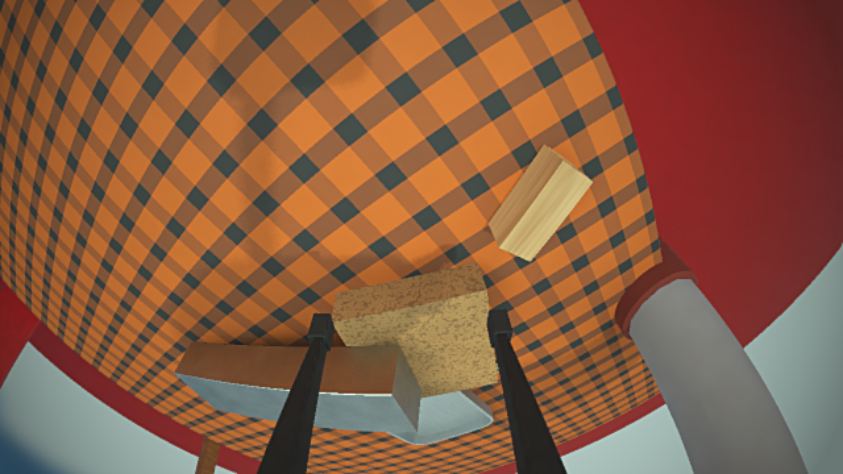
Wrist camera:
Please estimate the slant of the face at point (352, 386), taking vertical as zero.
0°
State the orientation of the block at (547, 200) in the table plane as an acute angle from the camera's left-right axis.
61°
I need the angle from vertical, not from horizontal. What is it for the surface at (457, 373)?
90°
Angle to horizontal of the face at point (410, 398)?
81°
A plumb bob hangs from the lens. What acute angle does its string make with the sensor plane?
55°
